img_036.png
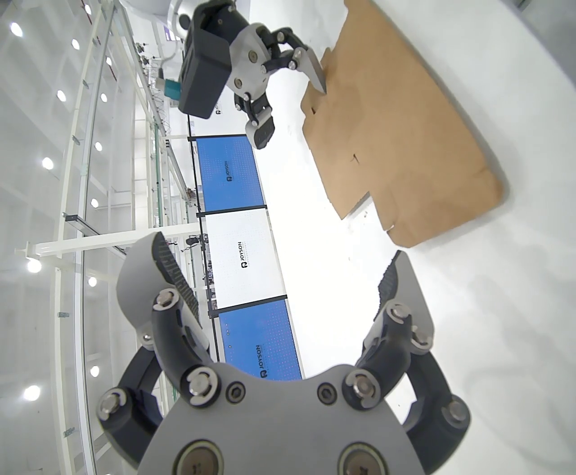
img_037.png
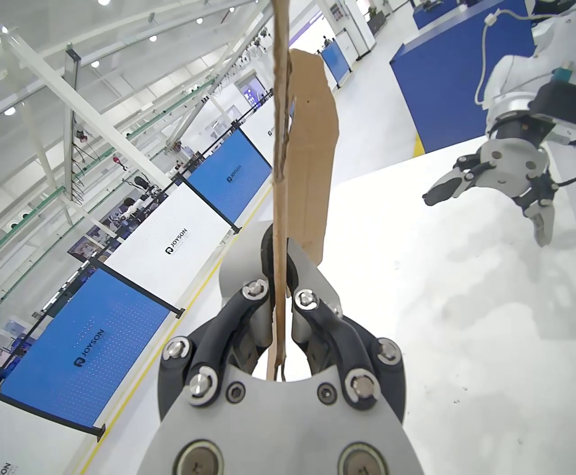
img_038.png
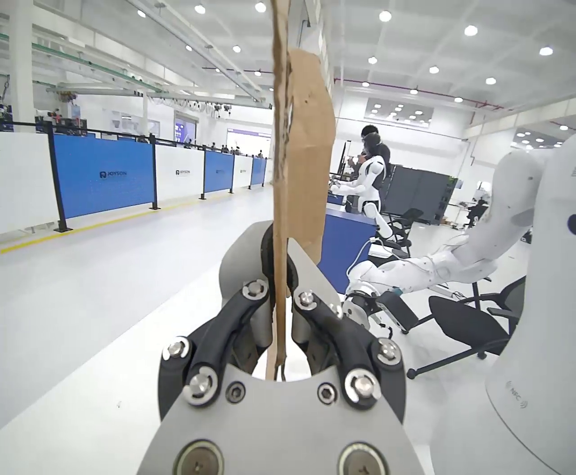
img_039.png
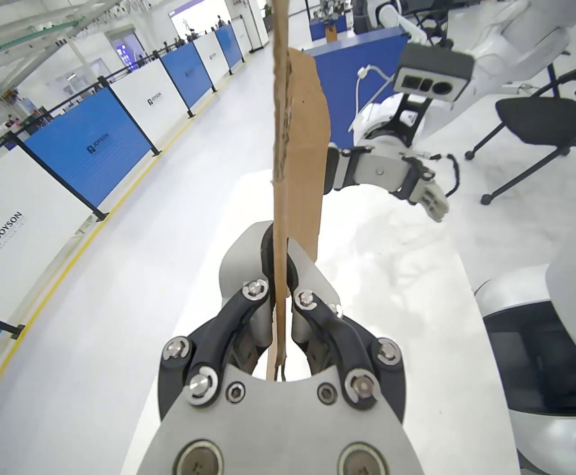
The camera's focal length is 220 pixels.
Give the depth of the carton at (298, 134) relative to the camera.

0.13 meters

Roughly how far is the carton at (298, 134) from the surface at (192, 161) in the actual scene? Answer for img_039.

3.02 meters

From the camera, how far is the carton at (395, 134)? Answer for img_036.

0.16 meters

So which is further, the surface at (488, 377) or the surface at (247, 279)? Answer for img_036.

the surface at (247, 279)

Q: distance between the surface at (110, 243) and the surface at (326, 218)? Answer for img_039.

2.41 meters

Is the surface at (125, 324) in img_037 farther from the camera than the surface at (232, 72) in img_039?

no

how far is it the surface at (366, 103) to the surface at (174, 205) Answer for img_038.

6.87 meters

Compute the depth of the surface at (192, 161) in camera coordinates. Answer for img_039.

2.74 meters

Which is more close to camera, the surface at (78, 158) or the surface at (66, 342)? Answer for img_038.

the surface at (66, 342)

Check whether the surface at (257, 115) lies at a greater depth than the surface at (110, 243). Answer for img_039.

yes

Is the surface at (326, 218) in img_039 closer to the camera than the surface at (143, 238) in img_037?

yes

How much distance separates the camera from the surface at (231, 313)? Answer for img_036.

2.85 meters

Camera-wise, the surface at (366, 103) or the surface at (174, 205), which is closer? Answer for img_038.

the surface at (174, 205)

